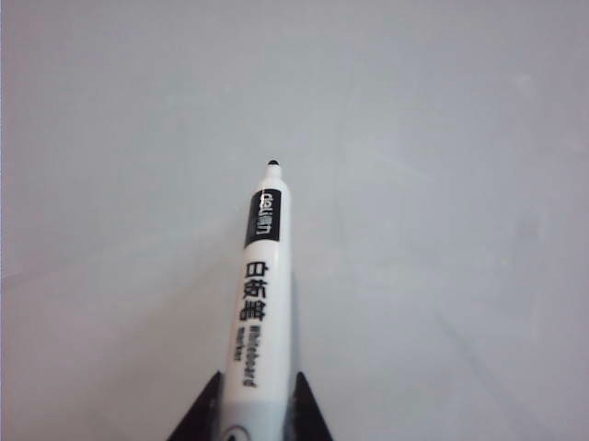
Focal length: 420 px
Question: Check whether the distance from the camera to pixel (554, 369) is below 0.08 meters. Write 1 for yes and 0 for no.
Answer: 0

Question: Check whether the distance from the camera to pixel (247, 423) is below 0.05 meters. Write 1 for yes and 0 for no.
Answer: 0

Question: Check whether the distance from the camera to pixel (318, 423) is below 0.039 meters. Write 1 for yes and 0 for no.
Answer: 0

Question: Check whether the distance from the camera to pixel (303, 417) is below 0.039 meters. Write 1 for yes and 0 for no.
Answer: 0

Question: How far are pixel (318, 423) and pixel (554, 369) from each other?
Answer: Just about 6.4 inches.

